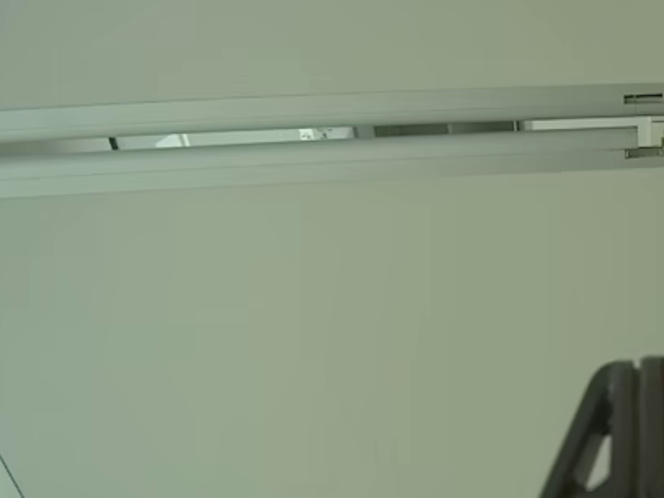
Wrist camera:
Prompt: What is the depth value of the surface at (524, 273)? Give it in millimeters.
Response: It's about 483 mm away.

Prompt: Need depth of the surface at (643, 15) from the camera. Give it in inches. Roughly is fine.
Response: The depth is 16 in.

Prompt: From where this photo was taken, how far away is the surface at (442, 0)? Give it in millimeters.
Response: I'd say 439 mm.

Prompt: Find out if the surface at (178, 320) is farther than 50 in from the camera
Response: no

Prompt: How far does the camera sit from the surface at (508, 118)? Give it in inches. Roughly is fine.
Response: Approximately 18 in.

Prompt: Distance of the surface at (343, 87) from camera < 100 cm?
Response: yes

